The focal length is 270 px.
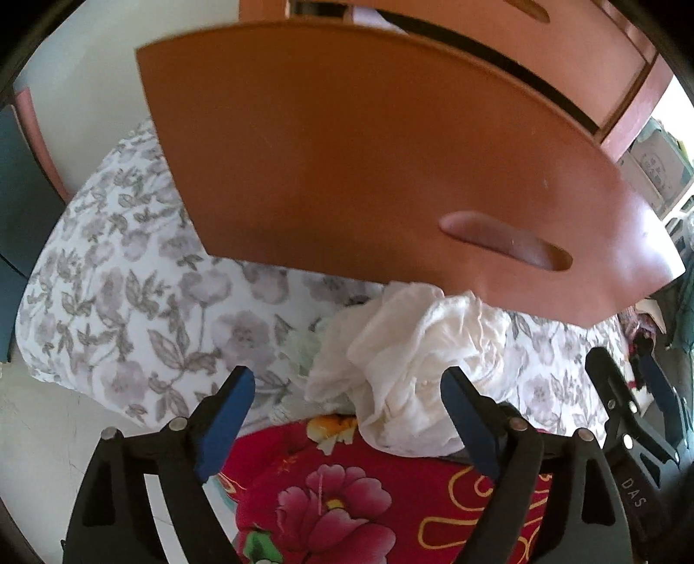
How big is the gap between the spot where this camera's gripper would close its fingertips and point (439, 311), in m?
0.055

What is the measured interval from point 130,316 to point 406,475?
13.05 inches

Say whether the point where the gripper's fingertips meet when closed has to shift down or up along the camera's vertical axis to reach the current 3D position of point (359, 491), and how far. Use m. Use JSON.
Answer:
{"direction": "down", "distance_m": 0.056}

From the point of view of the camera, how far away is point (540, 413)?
27.9cm

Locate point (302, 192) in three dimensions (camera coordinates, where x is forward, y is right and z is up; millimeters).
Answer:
(112, -19, 47)

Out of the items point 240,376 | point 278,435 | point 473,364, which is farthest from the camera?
point 278,435

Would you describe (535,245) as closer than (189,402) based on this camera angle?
Yes

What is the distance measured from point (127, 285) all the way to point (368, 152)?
34.1 centimetres

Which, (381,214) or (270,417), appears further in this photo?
(270,417)

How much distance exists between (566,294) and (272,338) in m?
0.278

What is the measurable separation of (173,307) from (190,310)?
0.024m

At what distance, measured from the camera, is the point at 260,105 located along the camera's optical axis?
7.2cm

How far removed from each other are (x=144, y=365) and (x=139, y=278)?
0.115m

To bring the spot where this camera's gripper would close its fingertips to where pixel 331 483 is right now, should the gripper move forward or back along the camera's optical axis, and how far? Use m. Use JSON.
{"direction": "back", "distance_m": 0.021}

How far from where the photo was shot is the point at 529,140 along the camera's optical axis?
0.220ft

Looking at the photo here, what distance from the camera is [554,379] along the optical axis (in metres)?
0.304

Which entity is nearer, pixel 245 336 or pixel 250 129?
pixel 250 129

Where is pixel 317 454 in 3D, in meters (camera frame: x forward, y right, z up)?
(0.139, -0.017, -0.093)

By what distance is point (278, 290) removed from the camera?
294 mm

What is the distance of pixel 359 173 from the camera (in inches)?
3.89

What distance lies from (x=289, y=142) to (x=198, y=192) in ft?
0.196

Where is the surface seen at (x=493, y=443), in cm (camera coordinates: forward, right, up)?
(6.4, 4.5, -4.5)

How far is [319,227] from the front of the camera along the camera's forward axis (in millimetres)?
133

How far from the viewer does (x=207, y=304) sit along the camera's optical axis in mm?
272

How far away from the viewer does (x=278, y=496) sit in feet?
0.372

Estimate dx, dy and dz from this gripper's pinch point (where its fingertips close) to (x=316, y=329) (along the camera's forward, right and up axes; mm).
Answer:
(151, -31, 1)

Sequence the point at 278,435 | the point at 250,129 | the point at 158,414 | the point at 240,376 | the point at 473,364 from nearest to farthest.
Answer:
the point at 250,129 → the point at 240,376 → the point at 473,364 → the point at 278,435 → the point at 158,414
